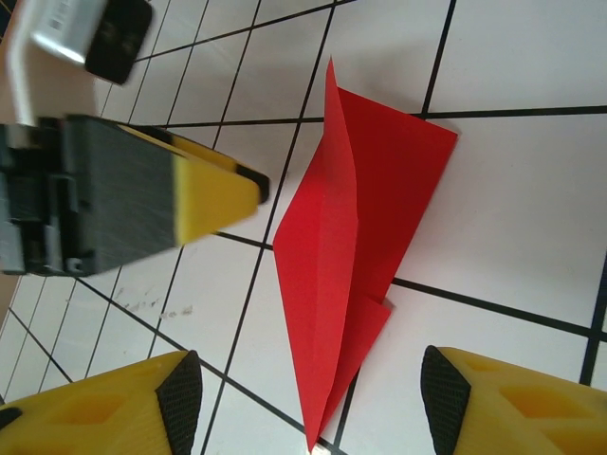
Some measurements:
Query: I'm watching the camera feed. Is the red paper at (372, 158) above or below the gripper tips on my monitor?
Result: Above
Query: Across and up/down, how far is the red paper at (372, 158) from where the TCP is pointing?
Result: Right by 4.1 cm, up by 0.8 cm
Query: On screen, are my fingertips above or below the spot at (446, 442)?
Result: Above
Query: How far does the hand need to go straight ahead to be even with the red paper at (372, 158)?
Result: 16.2 cm
